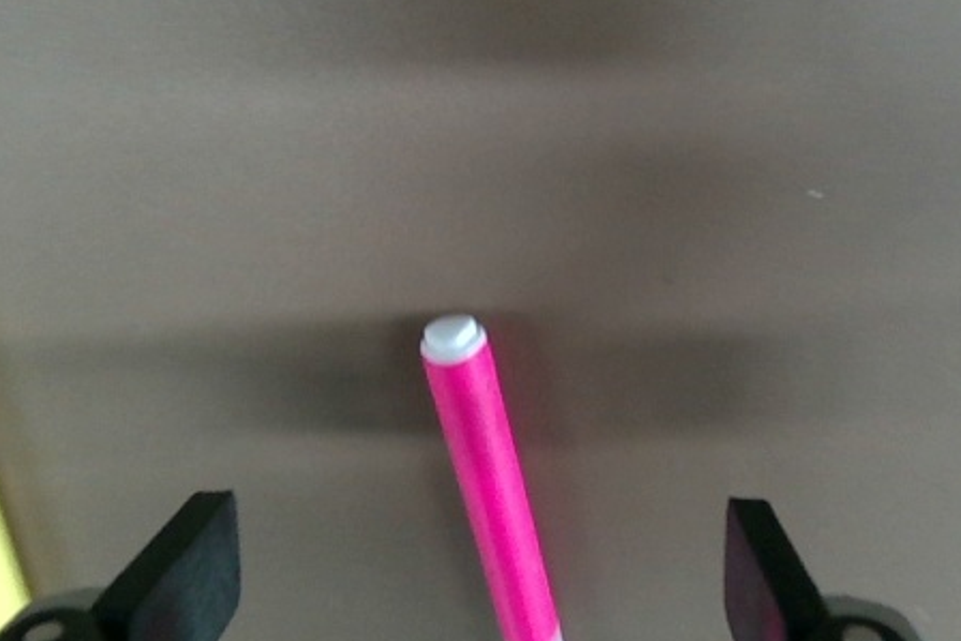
Q1. how far is the magenta-pink pen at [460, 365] off the gripper centerline, left or right, in cm?
A1. left 0.8

Q2. What's the along-axis gap between the gripper tips and the magenta-pink pen, in cm? Number only.
A2. 2.8

